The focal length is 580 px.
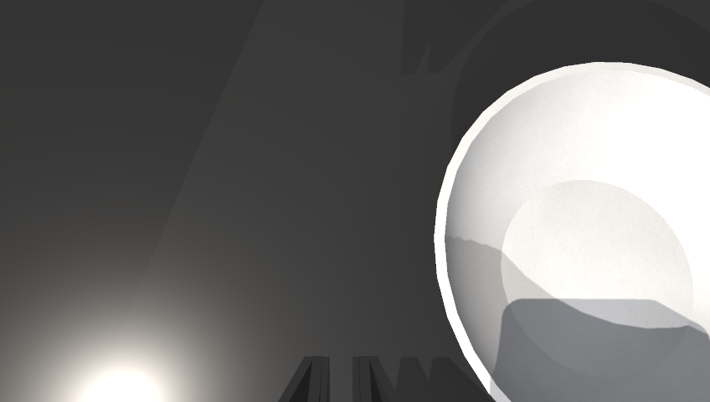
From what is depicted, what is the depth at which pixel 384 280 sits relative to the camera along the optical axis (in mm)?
192

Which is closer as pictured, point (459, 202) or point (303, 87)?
point (459, 202)

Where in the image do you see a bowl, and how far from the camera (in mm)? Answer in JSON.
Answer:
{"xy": [583, 238], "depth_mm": 200}

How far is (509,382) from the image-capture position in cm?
16.5

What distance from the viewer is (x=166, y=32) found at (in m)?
0.21

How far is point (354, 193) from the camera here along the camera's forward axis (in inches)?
7.90

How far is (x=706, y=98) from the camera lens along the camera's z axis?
0.617ft

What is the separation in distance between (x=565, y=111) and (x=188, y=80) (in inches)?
5.16

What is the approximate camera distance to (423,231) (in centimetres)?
19.9

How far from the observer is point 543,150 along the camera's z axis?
0.20 meters

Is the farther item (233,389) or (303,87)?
(303,87)

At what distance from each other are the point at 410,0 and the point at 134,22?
10.4cm

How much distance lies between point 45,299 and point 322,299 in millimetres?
86

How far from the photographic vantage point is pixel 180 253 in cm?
18.8

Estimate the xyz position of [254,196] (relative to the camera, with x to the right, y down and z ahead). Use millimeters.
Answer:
(-34, -2, 197)

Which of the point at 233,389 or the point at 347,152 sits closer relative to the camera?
the point at 233,389

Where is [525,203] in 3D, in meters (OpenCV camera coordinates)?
(0.059, 0.001, 0.202)

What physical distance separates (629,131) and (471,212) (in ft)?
0.21
